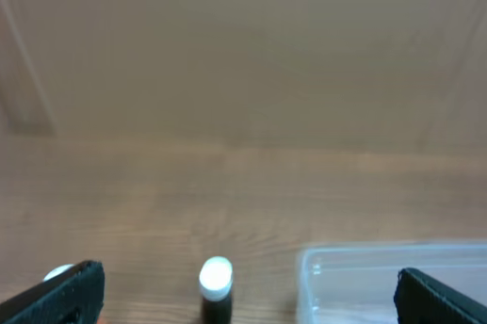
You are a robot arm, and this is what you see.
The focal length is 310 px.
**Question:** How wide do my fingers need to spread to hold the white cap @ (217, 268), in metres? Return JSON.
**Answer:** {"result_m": 0.031}

